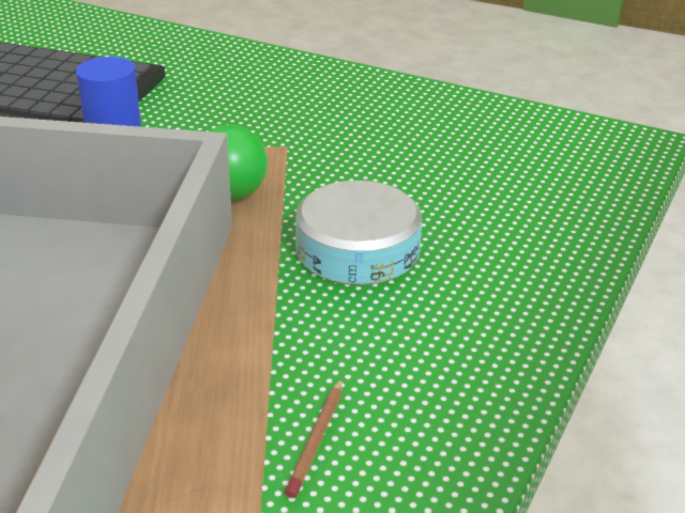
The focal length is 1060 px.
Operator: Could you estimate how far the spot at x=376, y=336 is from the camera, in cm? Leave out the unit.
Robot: 65.9
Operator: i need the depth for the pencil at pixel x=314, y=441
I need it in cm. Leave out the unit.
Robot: 57.4
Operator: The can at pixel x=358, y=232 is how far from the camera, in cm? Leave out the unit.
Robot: 69.1
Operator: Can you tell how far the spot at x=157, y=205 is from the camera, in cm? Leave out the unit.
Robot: 73.8
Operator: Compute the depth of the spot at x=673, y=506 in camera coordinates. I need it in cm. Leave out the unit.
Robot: 171.2
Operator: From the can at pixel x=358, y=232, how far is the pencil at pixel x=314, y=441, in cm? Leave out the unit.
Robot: 16.7
